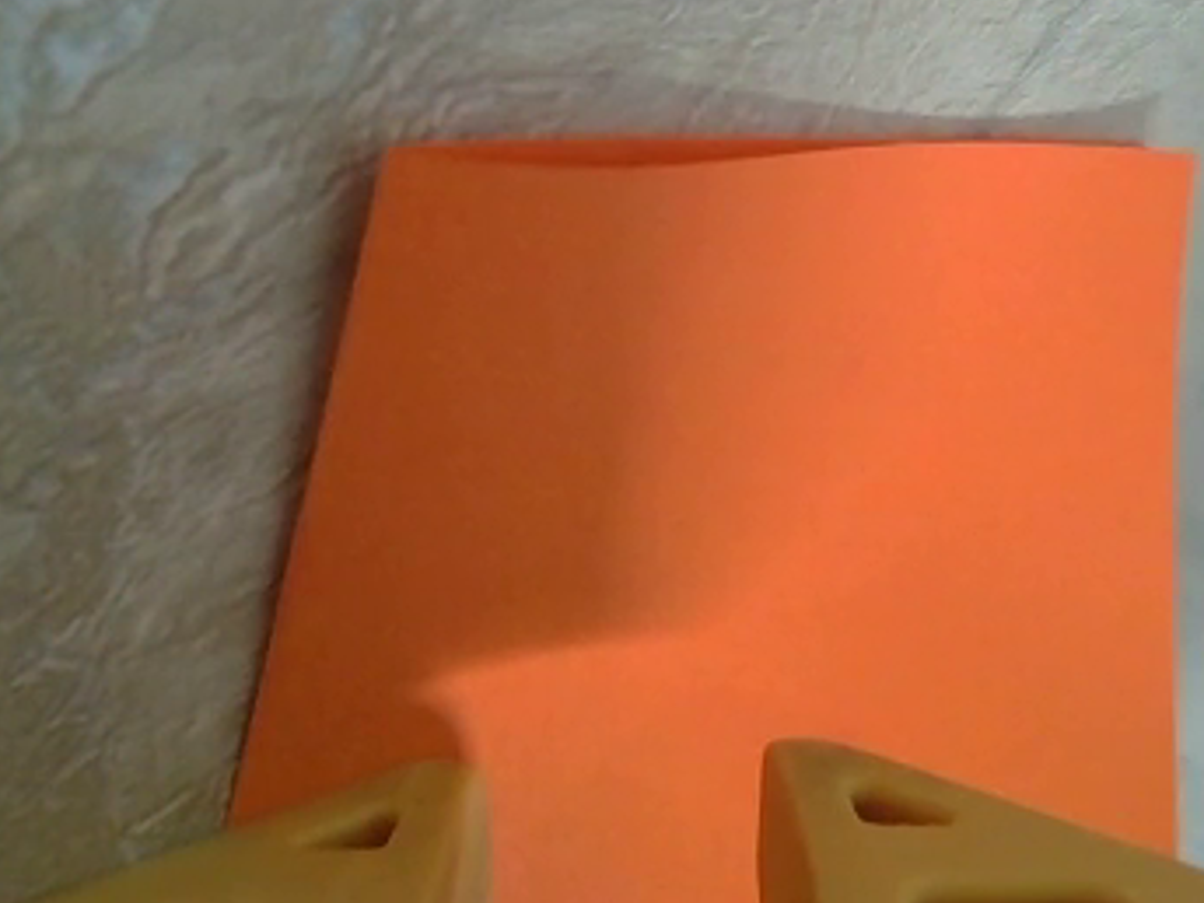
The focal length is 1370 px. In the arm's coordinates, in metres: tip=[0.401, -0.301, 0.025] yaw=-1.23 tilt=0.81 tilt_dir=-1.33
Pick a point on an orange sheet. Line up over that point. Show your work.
Orange sheet: at (726, 446)
Going straight down, the gripper lands at: (547, 755)
Offset right in the image: about 0.017 m
Offset up in the image: about 0.018 m
Image right, in the arm's axes = (cos(yaw), sin(yaw)) = (cos(-1.23), sin(-1.23)) = (0.334, -0.942)
Image up, in the arm's axes = (-sin(yaw), cos(yaw)) = (0.942, 0.334)
Move = offset right * image right + offset up * image up = 0.017 * (0.334, -0.942) + 0.018 * (0.942, 0.334) = (0.023, -0.010) m
Goal = tip + move = (0.401, -0.301) + (0.023, -0.010) = (0.424, -0.311) m
Length of the move = sqrt(0.023^2 + (-0.010)^2) = 0.025 m
Lined up to begin with (within 0.02 m)? 0.025 >= 0.02, so no
